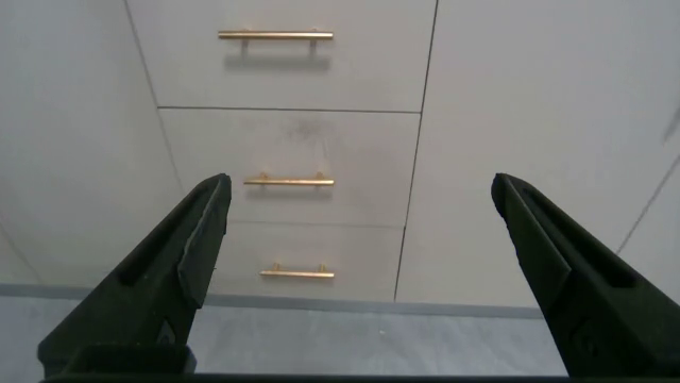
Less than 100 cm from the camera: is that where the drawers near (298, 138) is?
Yes
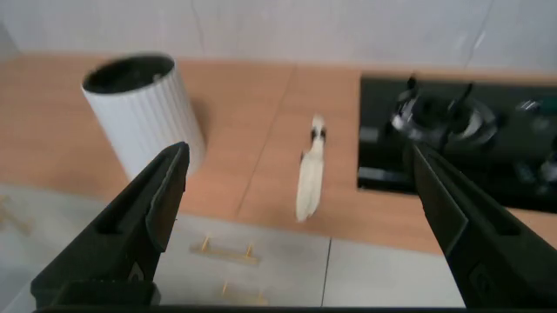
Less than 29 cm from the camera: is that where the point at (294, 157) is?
No
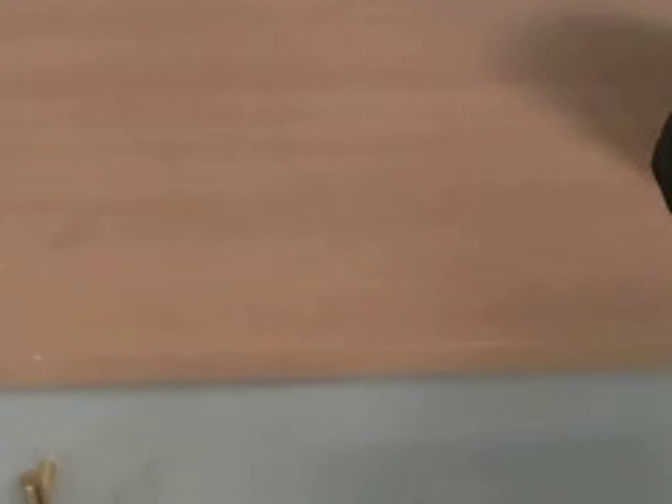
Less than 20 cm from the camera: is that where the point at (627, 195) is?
No
